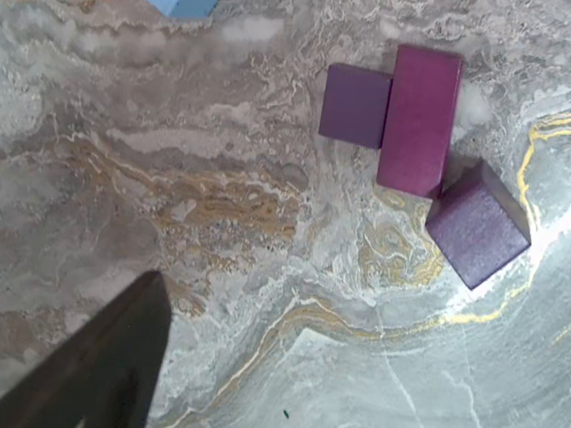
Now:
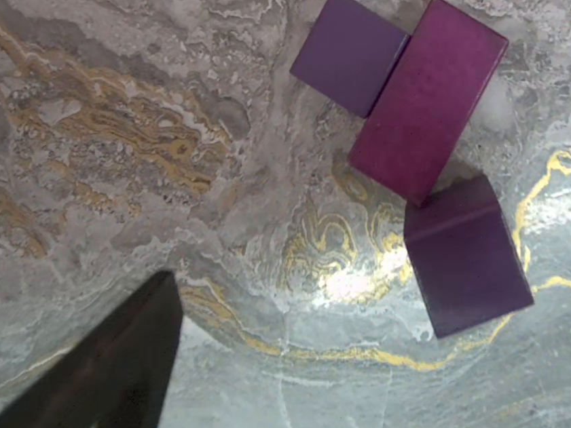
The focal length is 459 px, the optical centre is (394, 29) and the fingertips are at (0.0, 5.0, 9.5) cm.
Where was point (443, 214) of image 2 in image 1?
[456, 200]
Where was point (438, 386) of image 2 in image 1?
[501, 330]
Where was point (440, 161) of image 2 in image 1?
[441, 162]
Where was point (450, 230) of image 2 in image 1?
[463, 210]
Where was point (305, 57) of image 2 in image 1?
[324, 119]
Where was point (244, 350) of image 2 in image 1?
[354, 341]
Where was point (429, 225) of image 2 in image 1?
[447, 211]
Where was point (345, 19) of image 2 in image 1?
[343, 82]
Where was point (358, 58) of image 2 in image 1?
[361, 107]
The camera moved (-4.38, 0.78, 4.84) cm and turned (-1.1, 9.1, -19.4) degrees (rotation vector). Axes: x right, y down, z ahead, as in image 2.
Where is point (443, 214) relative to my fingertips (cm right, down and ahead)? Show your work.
In image 1: (456, 200)
Lens distortion: small
Without the rotation = (456, 200) rotated by (1.1, -9.1, 19.4) degrees = (326, 189)
Shift in x = 326 - 443 = -117 px
Pixels from centre = 326 - 394 = -68 px
Depth = (focal length * move right - pixels from centre * move ahead) / shift = (459 * (-4.38) - (-68) * 4.84) / (-117) = (-2010.42 - (-329.12)) / (-117) = -1681.3 / (-117) = 14.4 cm
Right of the camera: about 1.5 cm
Down from the camera: about 5.5 cm
From the fingertips = (right, down, depth) - fingertips = (1.5, 5.5, 14.4) - (0.0, 5.0, 9.5) = (1.5, 0.5, 4.9) cm
Would closing now pinch that exact spot? no
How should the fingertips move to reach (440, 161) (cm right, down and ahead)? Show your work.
In image 1: (441, 162)
Lens distortion: small
Without the rotation = (441, 162) rotated by (1.1, -9.1, 19.4) degrees = (324, 149)
Shift in x = 324 - 440 = -116 px
Pixels from centre = 324 - 394 = -70 px
Depth = (focal length * move right - pixels from centre * move ahead) / shift = (459 * (-4.38) - (-70) * 4.84) / (-116) = (-2010.42 - (-338.8)) / (-116) = -1671.62 / (-116) = 14.4 cm
Right of the camera: about 1.5 cm
Down from the camera: about 3.9 cm
From the fingertips = (right, down, depth) - fingertips = (1.5, 3.9, 14.4) - (0.0, 5.0, 9.5) = (1.5, -1.1, 4.9) cm
Would closing now pinch that exact spot? no
